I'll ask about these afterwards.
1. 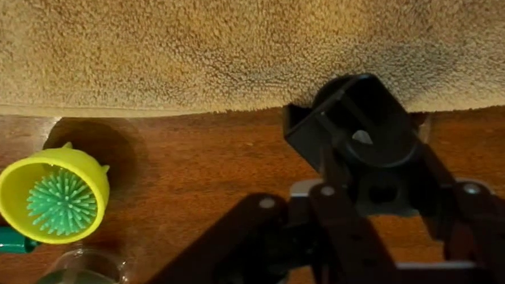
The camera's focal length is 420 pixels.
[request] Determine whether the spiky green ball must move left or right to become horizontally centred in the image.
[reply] right
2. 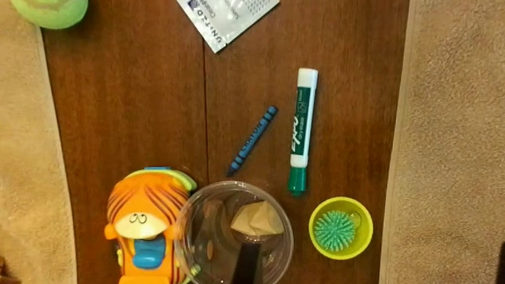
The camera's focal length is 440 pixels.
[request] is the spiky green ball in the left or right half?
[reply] right
